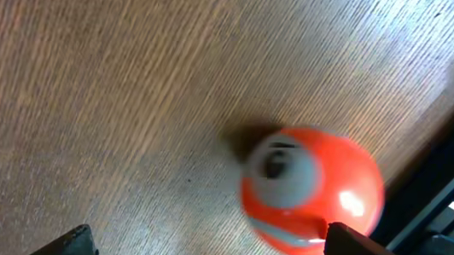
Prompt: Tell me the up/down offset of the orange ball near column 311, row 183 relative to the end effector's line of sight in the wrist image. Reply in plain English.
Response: In the end effector frame, the vertical misalignment between the approach axis and the orange ball near column 311, row 183 is 0.4 inches up.

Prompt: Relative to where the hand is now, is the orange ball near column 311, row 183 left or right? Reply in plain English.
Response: Relative to my fingers, the orange ball near column 311, row 183 is on my right.

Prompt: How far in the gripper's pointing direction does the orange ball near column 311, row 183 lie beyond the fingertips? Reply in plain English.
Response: The approach-axis offset between the TCP and the orange ball near column 311, row 183 is 0.7 inches.

